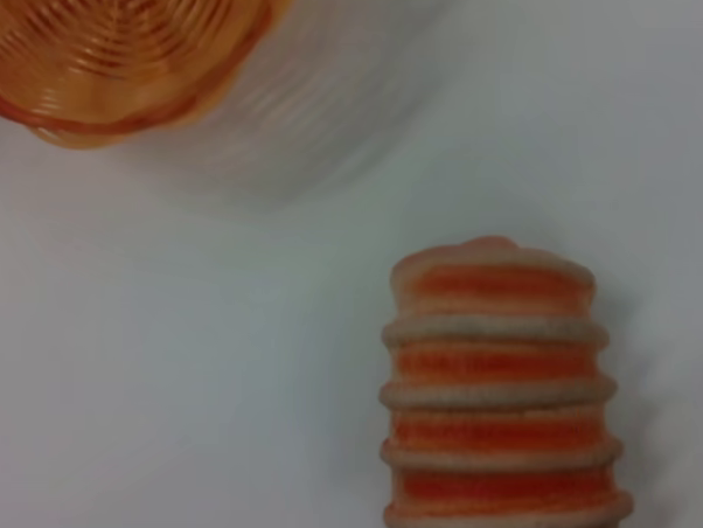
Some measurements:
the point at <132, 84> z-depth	20.2 cm
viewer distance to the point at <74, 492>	20.4 cm
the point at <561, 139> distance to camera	21.6 cm
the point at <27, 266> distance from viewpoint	21.6 cm
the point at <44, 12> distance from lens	21.0 cm
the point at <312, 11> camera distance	22.6 cm
